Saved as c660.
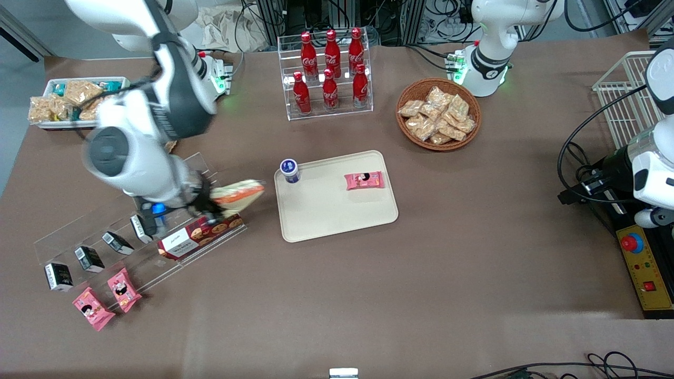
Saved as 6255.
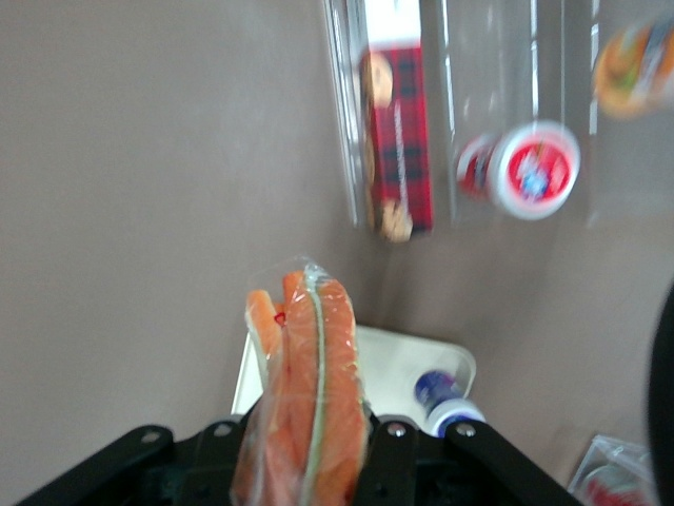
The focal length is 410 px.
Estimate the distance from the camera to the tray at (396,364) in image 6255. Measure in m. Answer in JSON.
{"estimate_m": 0.469}
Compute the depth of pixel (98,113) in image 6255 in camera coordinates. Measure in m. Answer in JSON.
{"estimate_m": 0.391}
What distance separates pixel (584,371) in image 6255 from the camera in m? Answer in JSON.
{"estimate_m": 0.491}
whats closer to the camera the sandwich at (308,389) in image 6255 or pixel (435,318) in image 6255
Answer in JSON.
{"estimate": "sandwich at (308,389) in image 6255"}
